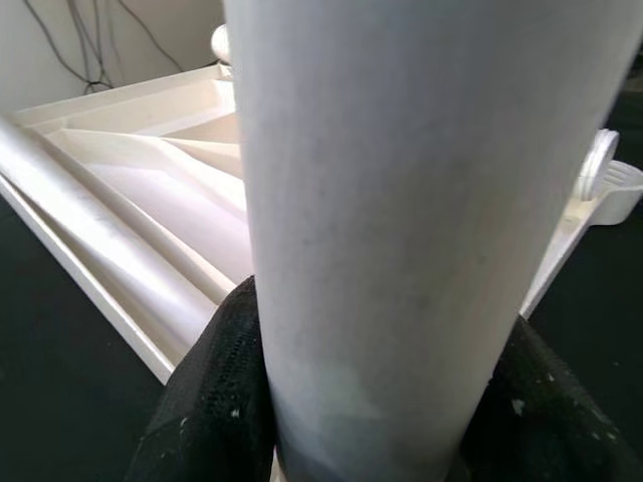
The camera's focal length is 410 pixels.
Q: Say the depth of point (458, 465). Give it in centimeters. Roughly is fine.
A: 7
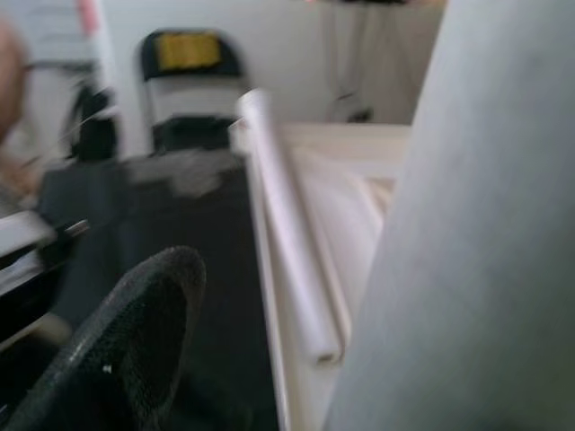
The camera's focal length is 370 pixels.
Q: Say the depth of the leg at (467, 233). Give it in centimeters. Roughly is fine.
A: 7
